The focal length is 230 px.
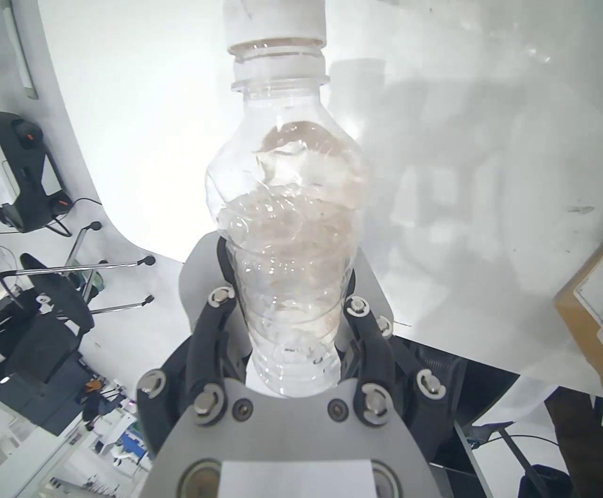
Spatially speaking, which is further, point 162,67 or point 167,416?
point 162,67

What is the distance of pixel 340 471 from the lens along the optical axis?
0.049 m

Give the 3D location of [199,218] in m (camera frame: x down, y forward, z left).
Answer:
(-0.033, 0.227, 0.095)

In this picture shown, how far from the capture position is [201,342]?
0.243 ft

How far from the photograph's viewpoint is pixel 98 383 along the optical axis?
3245mm

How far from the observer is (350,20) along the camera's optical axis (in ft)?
0.355

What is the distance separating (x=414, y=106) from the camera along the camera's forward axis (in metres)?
0.119

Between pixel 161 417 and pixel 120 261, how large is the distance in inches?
75.15

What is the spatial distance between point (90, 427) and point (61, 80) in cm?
539.8

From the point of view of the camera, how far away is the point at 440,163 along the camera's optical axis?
129mm

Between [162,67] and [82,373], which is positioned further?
[82,373]

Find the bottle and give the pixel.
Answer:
[288, 213]

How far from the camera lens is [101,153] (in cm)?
22.9

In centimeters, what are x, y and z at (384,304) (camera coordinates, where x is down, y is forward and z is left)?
(2.3, 9.7, -3.9)

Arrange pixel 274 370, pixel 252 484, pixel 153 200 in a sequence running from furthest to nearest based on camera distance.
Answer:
pixel 153 200 > pixel 274 370 > pixel 252 484

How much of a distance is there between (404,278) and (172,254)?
25.9 cm

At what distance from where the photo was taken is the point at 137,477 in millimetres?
3280
